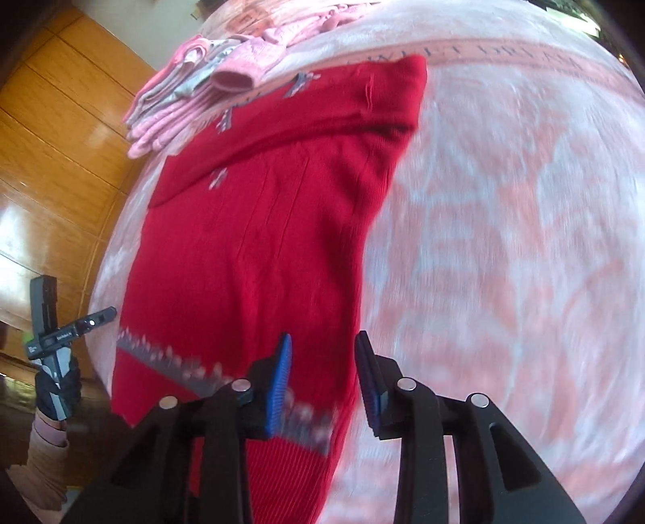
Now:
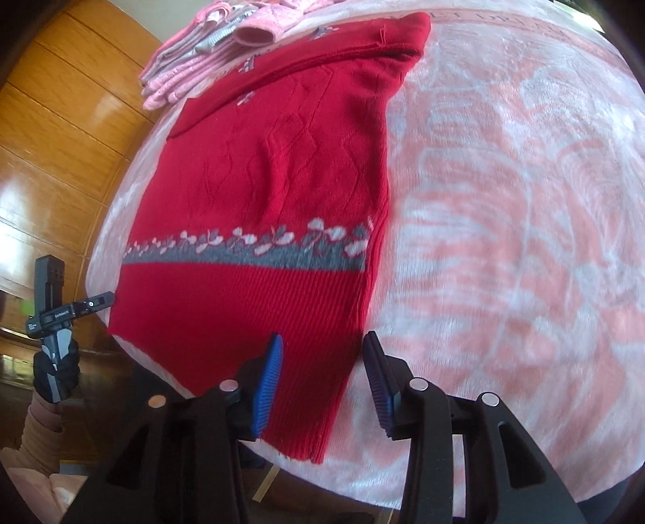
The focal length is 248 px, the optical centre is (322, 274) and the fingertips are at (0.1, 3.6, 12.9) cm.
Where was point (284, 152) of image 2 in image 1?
[252, 289]
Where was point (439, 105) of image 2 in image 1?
[432, 237]
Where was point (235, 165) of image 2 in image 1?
[208, 283]
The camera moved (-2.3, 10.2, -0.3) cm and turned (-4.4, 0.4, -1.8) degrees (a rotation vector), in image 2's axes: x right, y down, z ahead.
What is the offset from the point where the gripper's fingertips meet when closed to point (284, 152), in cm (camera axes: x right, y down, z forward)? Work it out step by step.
In image 1: (252, 289)
Lens distortion: too large to triangulate
Depth ≈ 19.5 cm
Right of the camera ≈ -3.3 cm
Down from the camera ≈ -10.7 cm
From the fingertips = (right, down, depth) - fingertips = (-3.3, -10.7, 19.5) - (0.1, 3.6, 12.9) = (-3.4, -14.3, 6.6) cm
Is that point where the fingertips would close? no
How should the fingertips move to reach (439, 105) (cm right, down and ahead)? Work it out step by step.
In image 1: (432, 237)
Lens distortion: too large to triangulate
Depth ≈ 14.9 cm
Right of the camera ≈ 9.5 cm
Down from the camera ≈ -13.7 cm
From the fingertips = (right, down, depth) - fingertips = (9.5, -13.7, 14.9) - (0.1, 3.6, 12.9) = (9.4, -17.3, 2.0) cm
Is that point where the fingertips would close? no
